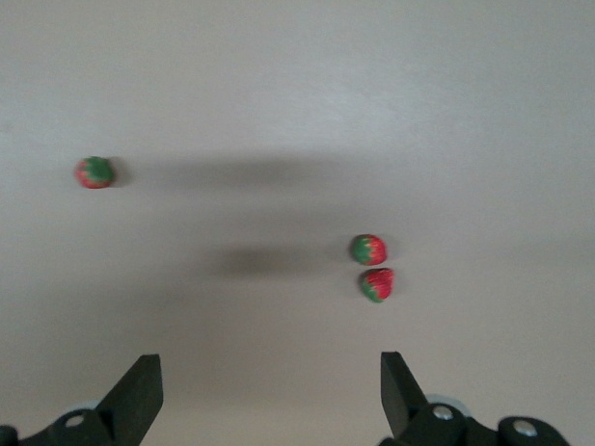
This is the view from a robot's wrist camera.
Which is farther out, the surface at x=503, y=18 or the surface at x=170, y=410?
Answer: the surface at x=170, y=410
Check: the surface at x=64, y=20 nearer than 30 cm to camera?
Answer: no
What depth would a depth sensor at the camera report for the surface at x=202, y=412 (cm)?
Answer: 44.1 cm
What distance is the surface at x=100, y=357 from the camera at (cm)?
Answer: 43.1 cm
At what distance from the camera does the surface at x=19, y=130 appear (cm)?
Answer: 38.0 cm
Does the surface at x=17, y=44 lie beyond 20 cm of the camera?
Answer: yes
